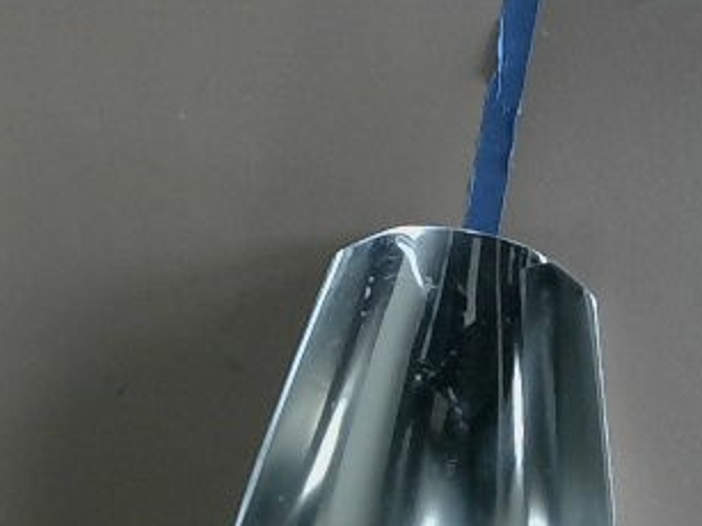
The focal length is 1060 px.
The Euclidean distance from the surface at x=561, y=236 to the surface at x=543, y=190 measures 1.4 centimeters.
Measured point to point, the surface at x=410, y=37 and the surface at x=611, y=222 are 7.8 centimeters apart.
From where the picture was taken, the surface at x=611, y=222 is about 29.5 centimeters away.
The distance separating the surface at x=188, y=389 and the surface at x=273, y=353 is roughly 2.6 centimeters.
The surface at x=543, y=190 sits 29.7 centimeters from the camera.
The camera is separated from the surface at x=561, y=236 by 29.7 centimeters.
